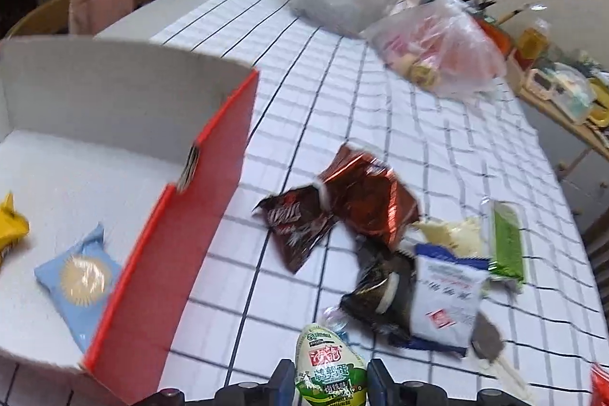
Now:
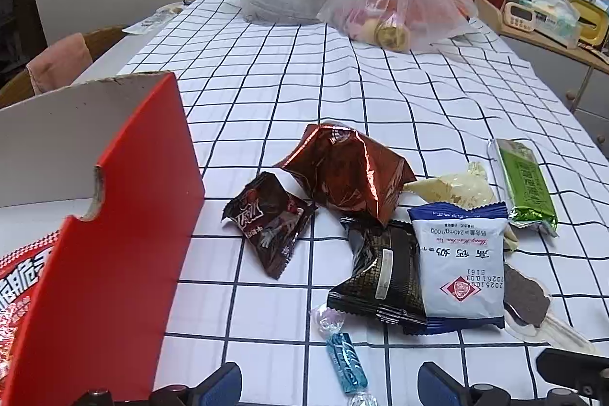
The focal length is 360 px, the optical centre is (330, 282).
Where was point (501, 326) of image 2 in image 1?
[463, 355]
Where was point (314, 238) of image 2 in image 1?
[329, 246]
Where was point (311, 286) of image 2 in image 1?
[321, 287]
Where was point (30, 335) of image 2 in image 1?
[125, 288]
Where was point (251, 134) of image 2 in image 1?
[286, 134]
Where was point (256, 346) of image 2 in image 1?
[269, 329]
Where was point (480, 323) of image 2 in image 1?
[448, 349]
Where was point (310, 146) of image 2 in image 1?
[348, 171]
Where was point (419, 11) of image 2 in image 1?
[456, 60]
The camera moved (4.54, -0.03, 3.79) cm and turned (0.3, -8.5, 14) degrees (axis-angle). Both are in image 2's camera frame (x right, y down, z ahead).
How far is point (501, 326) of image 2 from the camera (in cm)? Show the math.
In image 1: (463, 355)
Lens distortion: too large to triangulate
Depth ≈ 20.9 cm
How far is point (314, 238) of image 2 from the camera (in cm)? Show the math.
In image 1: (329, 246)
Lens distortion: small
Corrected for the turn = (329, 246) rotated by (-0.3, 8.5, -14) degrees = (374, 242)
Parallax in x = 374 − 314 = 60 px
Pixels from centre = 374 − 330 = 44 px
Depth = (focal length × move right − pixels from centre × move ahead) ÷ parallax = (360 × 4.54 − 44 × 3.79) ÷ 60 = (1634.4 − 166.76) ÷ 60 = 1467.64 ÷ 60 = 24.5 cm
